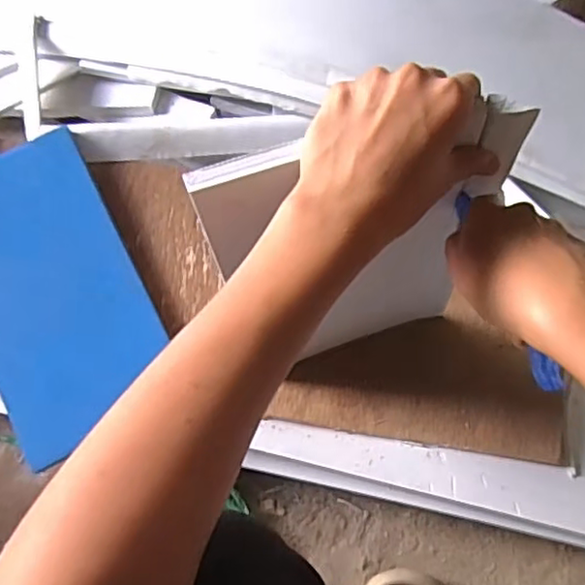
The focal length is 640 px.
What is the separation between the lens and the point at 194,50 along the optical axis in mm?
663

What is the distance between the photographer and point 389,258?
1.644 ft

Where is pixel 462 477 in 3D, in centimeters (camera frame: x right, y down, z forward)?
(14.8, 16.2, 54.2)

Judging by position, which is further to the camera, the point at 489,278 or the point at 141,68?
the point at 141,68

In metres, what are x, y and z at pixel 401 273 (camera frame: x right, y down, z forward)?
(0.087, -0.014, 0.507)

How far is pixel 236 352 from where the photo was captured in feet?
0.817

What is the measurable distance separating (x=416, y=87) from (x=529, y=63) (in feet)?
1.351

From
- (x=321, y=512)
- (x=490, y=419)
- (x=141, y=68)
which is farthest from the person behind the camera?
(x=141, y=68)

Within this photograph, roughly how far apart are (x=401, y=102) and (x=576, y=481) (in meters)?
0.395

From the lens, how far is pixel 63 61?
69.6 cm

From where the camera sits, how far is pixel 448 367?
0.552 meters

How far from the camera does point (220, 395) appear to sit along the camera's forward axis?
24.3 centimetres

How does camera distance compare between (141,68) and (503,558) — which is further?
(141,68)

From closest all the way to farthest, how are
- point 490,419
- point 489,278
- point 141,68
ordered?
point 489,278 < point 490,419 < point 141,68

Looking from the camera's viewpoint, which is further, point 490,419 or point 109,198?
point 109,198

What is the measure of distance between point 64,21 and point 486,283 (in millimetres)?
594

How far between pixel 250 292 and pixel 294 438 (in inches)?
12.82

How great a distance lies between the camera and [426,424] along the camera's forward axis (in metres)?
0.551

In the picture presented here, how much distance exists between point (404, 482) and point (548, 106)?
0.389m

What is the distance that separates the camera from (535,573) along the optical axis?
0.582 metres

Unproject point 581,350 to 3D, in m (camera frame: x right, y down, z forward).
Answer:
(0.121, 0.024, 0.262)

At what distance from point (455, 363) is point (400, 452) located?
0.092 m

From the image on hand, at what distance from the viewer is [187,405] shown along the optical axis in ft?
0.788
